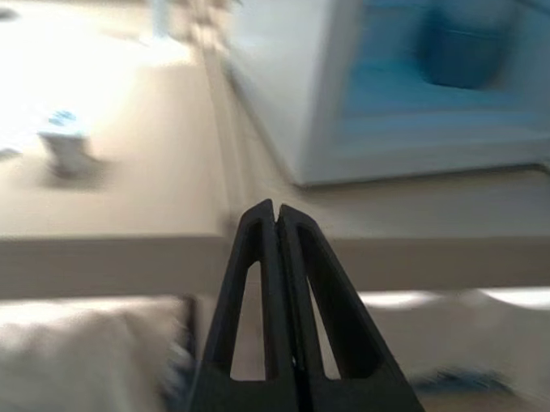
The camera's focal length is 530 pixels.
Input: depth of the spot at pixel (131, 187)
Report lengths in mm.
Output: 571 millimeters.
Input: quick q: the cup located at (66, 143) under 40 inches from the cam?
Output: Yes.
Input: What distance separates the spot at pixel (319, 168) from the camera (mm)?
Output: 585 millimeters.
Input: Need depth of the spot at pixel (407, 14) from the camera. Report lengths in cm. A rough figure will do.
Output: 74 centimeters.
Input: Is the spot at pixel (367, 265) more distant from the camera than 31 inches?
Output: No.
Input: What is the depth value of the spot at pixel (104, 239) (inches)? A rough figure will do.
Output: 20 inches.
